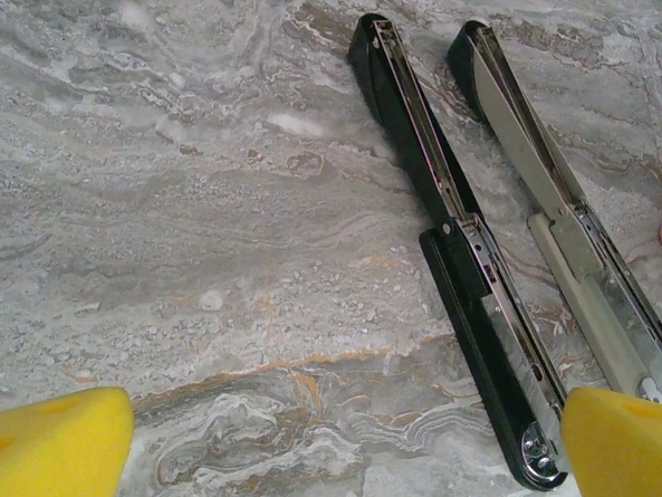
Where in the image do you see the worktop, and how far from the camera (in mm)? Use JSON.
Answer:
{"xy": [146, 203], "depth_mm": 221}

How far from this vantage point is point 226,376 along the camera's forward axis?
20.6 cm

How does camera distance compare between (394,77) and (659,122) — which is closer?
(394,77)

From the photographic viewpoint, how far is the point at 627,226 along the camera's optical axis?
31.4cm

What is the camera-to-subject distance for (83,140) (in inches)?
8.73

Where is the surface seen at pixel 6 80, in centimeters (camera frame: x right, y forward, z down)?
(-16.2, 22.0, -8.4)

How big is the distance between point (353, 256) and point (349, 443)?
9.6 cm

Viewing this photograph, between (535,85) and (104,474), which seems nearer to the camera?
(104,474)

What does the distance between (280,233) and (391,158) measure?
8.8 cm

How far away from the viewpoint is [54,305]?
0.195 m

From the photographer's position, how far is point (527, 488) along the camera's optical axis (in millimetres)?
229

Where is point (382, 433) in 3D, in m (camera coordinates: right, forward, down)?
(0.026, 0.218, 0.093)

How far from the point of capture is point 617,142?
0.340 metres

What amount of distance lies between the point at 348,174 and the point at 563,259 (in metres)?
0.148

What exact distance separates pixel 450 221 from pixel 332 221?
0.214 feet

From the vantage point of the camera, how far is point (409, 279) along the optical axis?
0.249 meters

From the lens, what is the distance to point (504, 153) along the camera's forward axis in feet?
0.986

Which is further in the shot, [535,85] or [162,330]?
[535,85]
